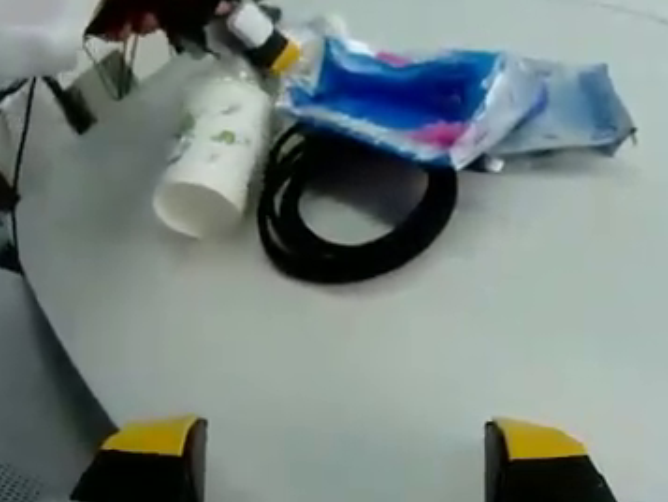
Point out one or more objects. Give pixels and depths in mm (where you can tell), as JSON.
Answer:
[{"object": "black cable coil", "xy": [356, 208]}, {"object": "bottle", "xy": [210, 143], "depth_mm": 205}]

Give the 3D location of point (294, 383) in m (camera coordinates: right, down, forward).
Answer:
(-0.017, 0.057, 0.165)

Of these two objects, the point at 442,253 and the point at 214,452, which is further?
the point at 442,253

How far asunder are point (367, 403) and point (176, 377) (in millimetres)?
97

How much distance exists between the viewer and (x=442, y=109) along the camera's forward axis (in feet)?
0.623

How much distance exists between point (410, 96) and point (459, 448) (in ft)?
0.566

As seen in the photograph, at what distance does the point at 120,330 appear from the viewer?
211 millimetres

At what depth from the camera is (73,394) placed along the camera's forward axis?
206 mm

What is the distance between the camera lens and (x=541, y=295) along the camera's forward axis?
0.155 m

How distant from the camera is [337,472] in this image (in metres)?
0.136

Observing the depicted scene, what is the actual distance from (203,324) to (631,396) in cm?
20.3

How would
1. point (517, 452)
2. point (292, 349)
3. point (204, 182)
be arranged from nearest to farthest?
point (517, 452) < point (292, 349) < point (204, 182)

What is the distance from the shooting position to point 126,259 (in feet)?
0.822

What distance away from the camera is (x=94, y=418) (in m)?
0.192

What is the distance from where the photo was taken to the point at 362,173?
0.233 metres

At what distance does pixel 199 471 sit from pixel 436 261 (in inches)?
5.35

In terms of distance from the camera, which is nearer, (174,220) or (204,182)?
(204,182)

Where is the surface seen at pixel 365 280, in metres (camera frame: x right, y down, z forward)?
(0.015, 0.014, 0.187)
